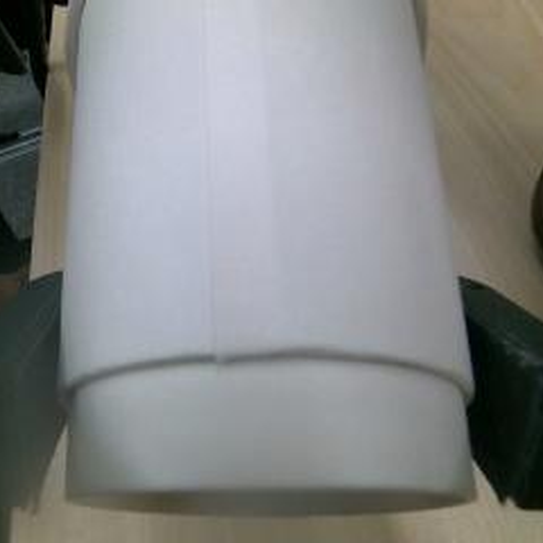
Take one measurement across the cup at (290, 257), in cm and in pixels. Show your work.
Real span ~ 5.3 cm
Endpoints: (66, 257), (451, 257)
Apparent span = 451 - 66 = 385 px
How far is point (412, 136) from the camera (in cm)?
6.7
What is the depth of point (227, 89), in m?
0.063
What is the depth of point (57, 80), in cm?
32.0
